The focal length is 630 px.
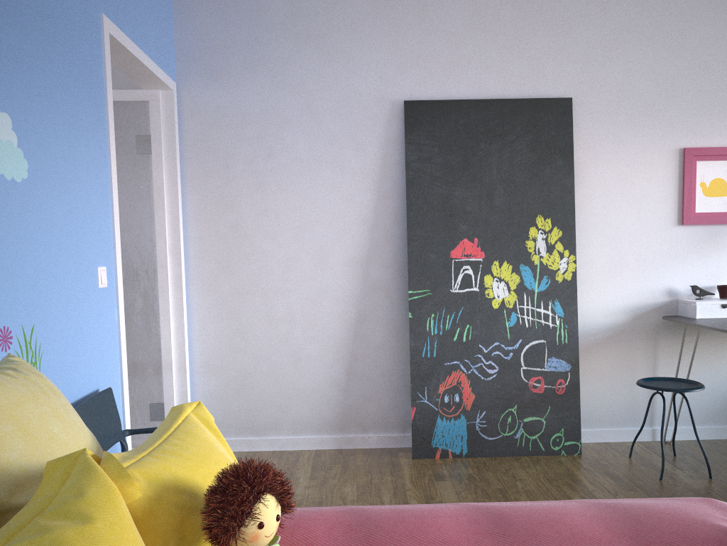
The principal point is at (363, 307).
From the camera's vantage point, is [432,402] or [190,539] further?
[432,402]

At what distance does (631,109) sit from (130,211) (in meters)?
2.90

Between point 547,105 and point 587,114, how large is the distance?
0.82 ft

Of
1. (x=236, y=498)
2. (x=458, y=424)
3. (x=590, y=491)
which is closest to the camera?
(x=236, y=498)

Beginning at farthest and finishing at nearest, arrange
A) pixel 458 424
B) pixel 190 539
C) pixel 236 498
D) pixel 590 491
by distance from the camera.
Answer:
1. pixel 458 424
2. pixel 590 491
3. pixel 190 539
4. pixel 236 498

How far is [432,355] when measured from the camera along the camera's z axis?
3.54 meters

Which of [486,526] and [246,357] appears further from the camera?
[246,357]

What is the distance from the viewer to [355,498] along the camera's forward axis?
2.98m

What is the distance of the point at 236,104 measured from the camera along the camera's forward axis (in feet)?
11.7

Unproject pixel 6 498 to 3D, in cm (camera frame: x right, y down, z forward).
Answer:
(-64, 34, 112)

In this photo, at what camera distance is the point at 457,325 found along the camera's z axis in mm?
3543

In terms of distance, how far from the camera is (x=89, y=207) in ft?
7.70

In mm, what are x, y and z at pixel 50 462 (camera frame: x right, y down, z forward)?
(-546, 269, 1094)

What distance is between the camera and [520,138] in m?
3.56

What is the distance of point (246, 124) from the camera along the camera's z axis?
3.58 meters

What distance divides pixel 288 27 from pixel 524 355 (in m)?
2.28

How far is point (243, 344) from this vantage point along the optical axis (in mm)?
3693

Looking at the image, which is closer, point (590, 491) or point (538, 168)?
point (590, 491)

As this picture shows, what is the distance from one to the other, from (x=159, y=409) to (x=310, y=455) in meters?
0.90

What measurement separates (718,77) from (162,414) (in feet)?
12.2

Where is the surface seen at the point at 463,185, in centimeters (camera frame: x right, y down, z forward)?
(56, -69, 355)

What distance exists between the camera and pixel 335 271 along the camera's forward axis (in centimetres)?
366

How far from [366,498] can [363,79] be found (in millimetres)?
2275
